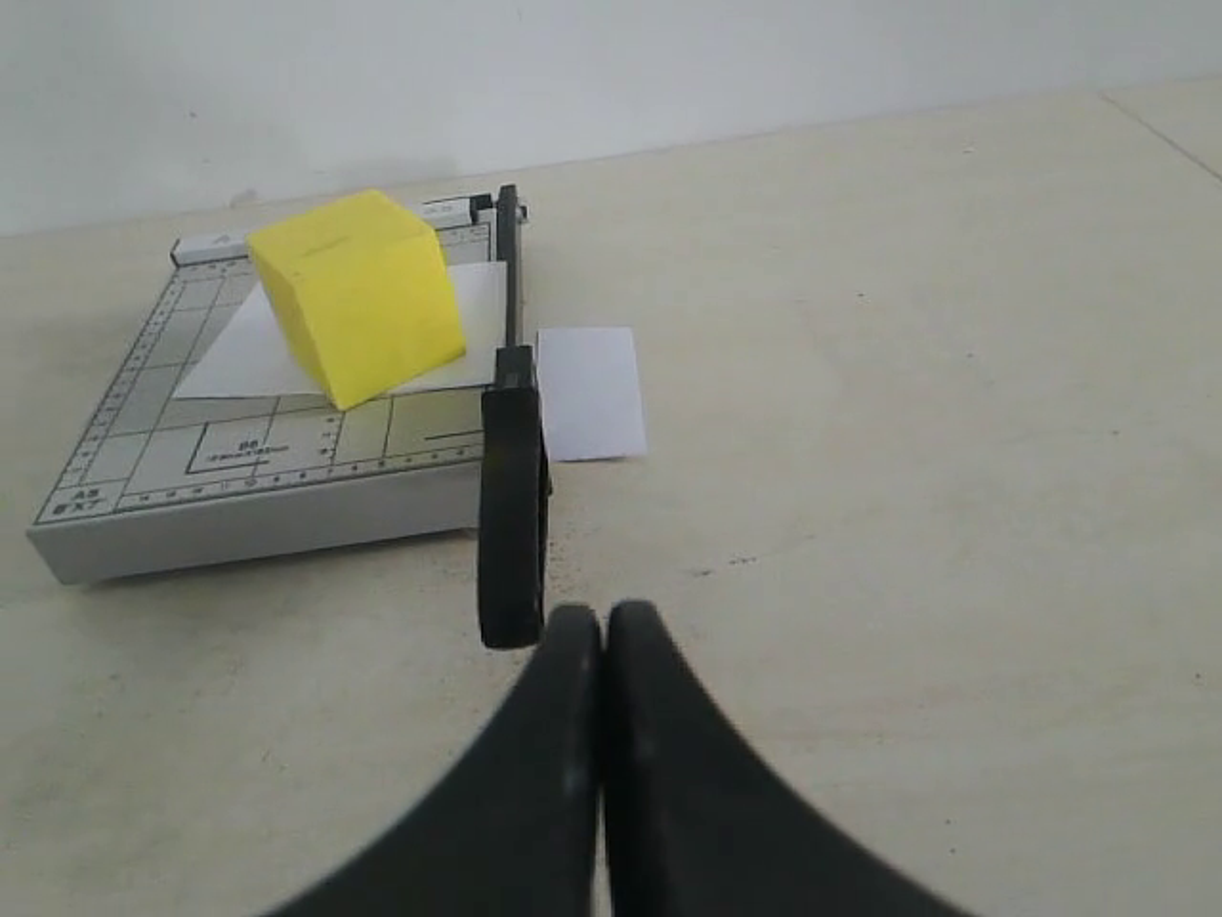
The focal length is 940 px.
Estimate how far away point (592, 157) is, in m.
0.658
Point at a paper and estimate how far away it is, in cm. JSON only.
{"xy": [587, 363], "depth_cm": 46.2}
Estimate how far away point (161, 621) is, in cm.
36.3
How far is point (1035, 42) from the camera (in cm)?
62.1
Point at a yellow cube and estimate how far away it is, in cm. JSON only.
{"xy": [354, 277], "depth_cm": 36.4}
